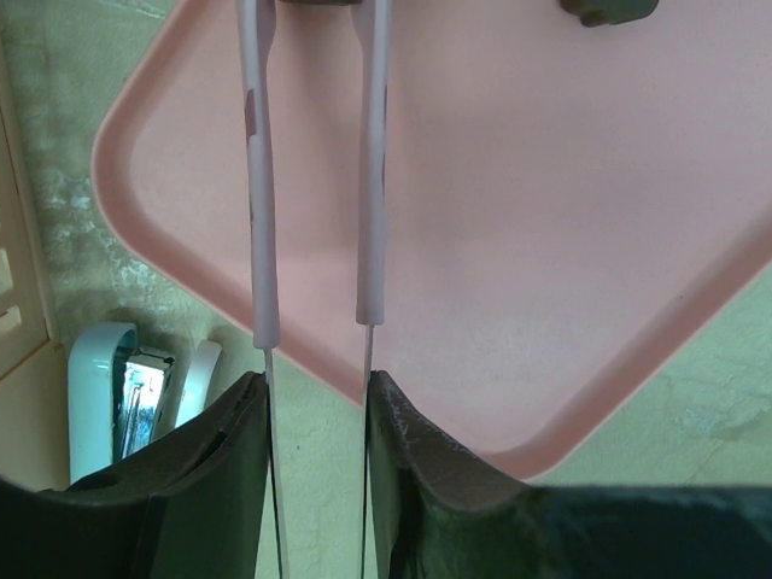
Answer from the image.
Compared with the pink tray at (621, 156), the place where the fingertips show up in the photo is lower.
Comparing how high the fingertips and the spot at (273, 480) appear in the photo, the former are higher.
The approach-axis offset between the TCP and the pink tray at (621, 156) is 8.4 centimeters.
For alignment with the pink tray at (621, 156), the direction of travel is right.
